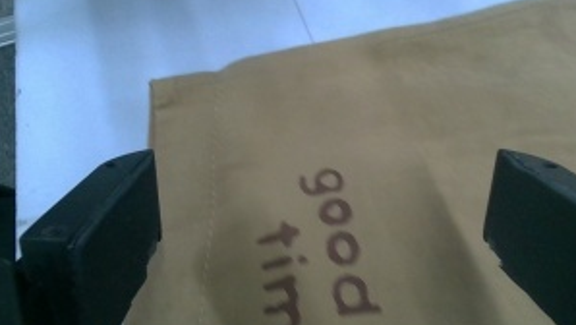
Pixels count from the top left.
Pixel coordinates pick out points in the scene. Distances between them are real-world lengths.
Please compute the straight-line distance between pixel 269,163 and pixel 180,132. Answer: 32 mm.
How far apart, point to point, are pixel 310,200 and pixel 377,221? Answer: 20 mm.
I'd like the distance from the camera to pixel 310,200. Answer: 125 mm.
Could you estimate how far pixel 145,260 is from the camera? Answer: 88 mm.
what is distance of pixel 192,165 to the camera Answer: 132 mm.
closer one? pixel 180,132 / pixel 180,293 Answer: Pixel 180,293.
